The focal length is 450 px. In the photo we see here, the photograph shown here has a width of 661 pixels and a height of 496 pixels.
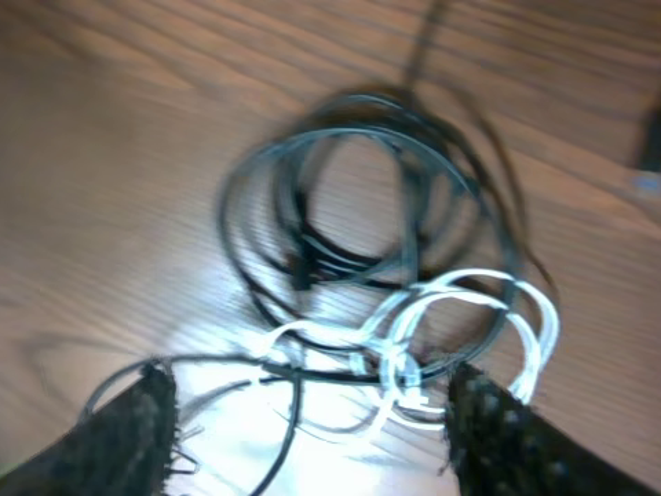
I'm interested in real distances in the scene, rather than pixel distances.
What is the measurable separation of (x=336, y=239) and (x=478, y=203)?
0.272 feet

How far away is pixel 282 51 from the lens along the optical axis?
0.26 meters

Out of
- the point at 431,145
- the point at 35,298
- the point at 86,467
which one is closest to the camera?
the point at 86,467

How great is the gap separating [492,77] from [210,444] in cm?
29.5

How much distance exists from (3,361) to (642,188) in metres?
0.44

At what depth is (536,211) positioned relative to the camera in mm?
252

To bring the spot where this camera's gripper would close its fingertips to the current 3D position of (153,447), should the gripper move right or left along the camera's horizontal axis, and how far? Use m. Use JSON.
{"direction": "left", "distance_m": 0.026}

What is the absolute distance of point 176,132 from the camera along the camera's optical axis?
27.5 cm

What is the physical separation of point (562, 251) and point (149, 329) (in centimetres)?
26.3

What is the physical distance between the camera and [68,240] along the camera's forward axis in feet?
0.98

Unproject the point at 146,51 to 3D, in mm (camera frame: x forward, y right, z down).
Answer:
(268, -114, -122)

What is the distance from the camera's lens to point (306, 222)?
27.2cm

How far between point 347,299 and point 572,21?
19.0 centimetres

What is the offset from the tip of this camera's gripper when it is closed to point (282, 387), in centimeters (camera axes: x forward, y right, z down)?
(19.9, -2.5, 5.8)

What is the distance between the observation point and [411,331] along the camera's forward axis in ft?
0.90

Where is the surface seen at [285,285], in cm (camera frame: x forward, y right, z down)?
(28.1, -2.9, 2.4)

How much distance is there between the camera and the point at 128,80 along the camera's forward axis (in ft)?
0.90

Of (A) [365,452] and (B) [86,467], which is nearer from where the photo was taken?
(B) [86,467]

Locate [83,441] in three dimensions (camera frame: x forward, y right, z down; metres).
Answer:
(0.062, -0.036, 0.028)

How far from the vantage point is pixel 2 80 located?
28.6 centimetres

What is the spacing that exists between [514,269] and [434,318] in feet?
0.17

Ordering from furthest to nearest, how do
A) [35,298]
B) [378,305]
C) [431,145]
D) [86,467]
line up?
[35,298]
[378,305]
[431,145]
[86,467]

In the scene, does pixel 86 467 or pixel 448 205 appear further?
pixel 448 205

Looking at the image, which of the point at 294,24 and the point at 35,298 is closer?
the point at 294,24

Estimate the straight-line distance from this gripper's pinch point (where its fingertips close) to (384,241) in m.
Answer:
0.18

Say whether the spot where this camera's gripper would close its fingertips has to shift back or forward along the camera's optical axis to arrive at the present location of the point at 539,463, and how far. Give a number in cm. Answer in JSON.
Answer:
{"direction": "back", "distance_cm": 3.6}

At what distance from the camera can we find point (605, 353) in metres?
0.26
